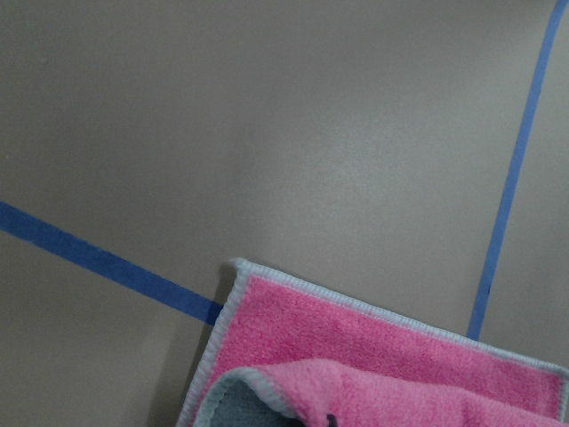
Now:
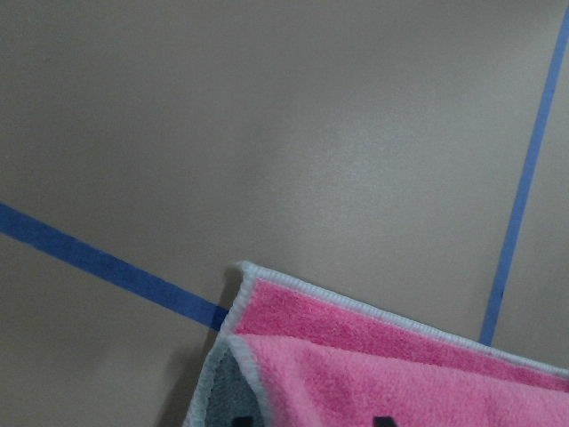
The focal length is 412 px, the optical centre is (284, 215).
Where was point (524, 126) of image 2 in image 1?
[511, 127]
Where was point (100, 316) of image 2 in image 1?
[98, 311]
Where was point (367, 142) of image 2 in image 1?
[357, 143]
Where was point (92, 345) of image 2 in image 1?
[90, 339]
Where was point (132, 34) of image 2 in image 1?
[129, 37]
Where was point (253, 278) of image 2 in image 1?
[247, 275]
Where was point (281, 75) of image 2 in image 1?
[273, 77]
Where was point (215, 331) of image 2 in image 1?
[210, 326]
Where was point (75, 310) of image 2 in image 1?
[73, 305]
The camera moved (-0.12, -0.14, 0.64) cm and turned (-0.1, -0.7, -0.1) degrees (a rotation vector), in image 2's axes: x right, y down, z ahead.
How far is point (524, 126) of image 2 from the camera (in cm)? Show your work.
In image 1: (511, 127)
Lens distortion: small
Without the rotation = (511, 127) rotated by (0.1, 0.7, 0.1) degrees = (518, 126)
Parallax in x = 518 - 524 = -6 px, too small to triangulate
Depth by eye ~ 28.0 cm
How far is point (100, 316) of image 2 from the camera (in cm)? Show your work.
In image 1: (98, 311)
Lens distortion: small
Without the rotation = (98, 311) rotated by (0.1, 0.7, 0.1) degrees = (104, 309)
Parallax in y = 309 - 316 = -7 px, too small to triangulate
Depth by eye ~ 16.9 cm
